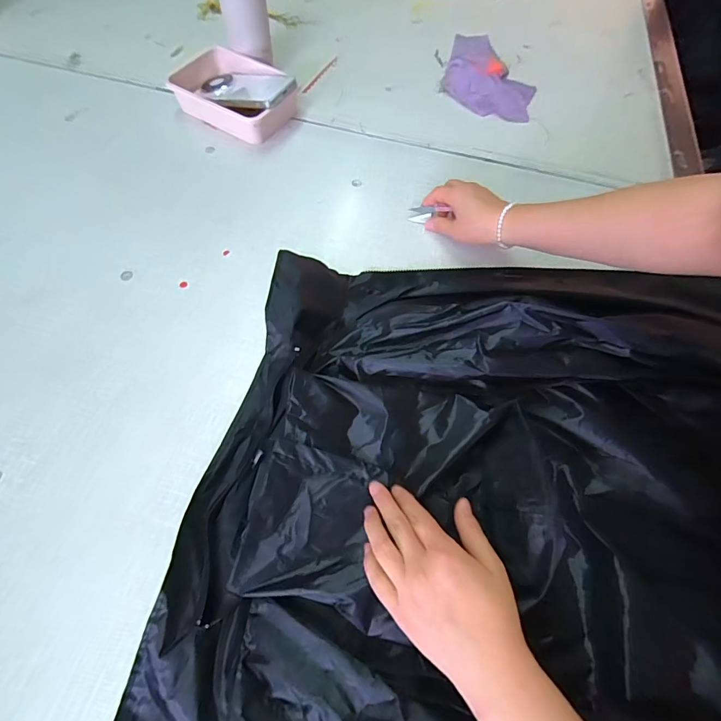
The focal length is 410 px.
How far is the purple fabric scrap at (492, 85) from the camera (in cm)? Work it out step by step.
Endpoints: (446, 64), (535, 92)
True size ~ 16.0 cm
Size in pixels = sqrt((535 - 446)**2 + (92 - 64)**2) = 93 px
Distance = focal length * true size / size in pixels = 410 * 16.0 / 93 = 70.5 cm
